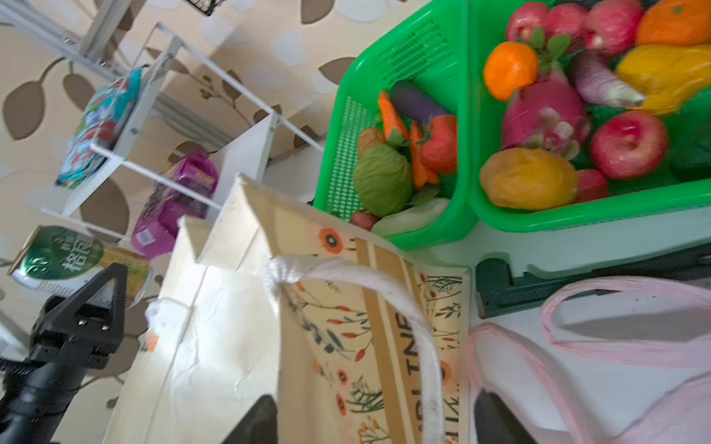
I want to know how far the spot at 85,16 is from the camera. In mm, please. 659 millimeters
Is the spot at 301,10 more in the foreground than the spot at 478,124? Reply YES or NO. NO
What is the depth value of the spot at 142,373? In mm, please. 323 millimeters
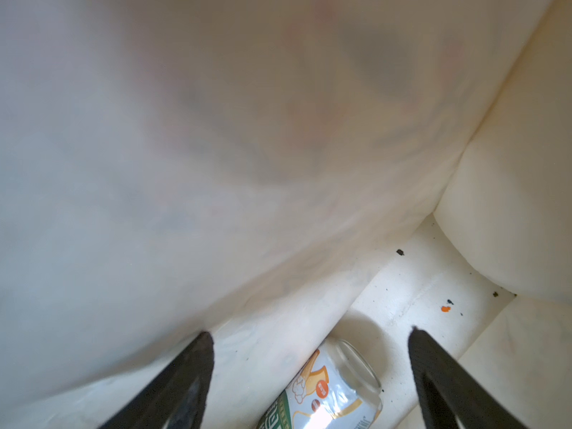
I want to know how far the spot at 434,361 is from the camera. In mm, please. 73 millimeters
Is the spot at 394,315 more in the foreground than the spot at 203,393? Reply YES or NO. NO
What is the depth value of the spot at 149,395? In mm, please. 68 millimeters
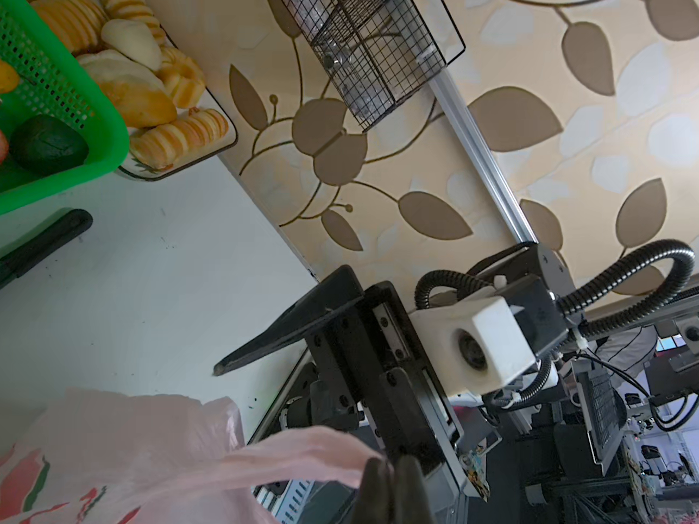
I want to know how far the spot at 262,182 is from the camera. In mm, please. 807 millimeters
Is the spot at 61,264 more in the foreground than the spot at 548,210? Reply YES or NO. YES
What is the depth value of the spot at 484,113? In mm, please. 572 millimeters
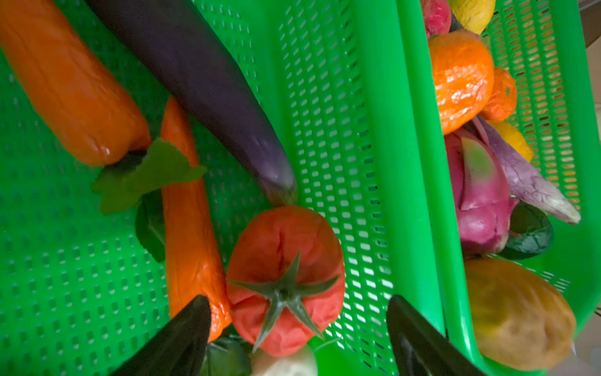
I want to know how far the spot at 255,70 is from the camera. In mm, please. 171 millimeters
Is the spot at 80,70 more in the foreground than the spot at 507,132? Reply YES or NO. YES
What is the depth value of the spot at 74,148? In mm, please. 103 millimeters
